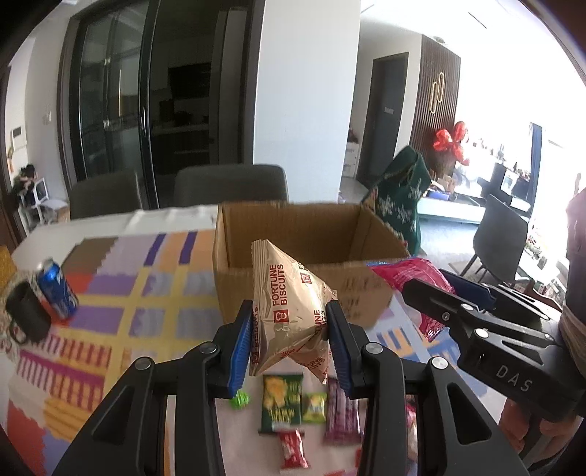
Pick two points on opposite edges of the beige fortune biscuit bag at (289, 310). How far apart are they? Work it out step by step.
Actual size ~ 3.4 cm
Edge pixels: (253, 310), (324, 311)
Size in the image = sqrt((324 - 253)**2 + (311 - 310)**2) = 71 px
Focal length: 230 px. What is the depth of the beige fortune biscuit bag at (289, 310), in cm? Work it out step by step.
Depth = focal length * actual size / size in the image = 230 * 3.4 / 71 = 11.0 cm
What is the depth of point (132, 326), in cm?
29.1
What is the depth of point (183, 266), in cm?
42.7
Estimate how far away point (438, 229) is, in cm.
231.1
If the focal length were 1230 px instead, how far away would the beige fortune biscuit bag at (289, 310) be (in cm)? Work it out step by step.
Depth = focal length * actual size / size in the image = 1230 * 3.4 / 71 = 58.9 cm
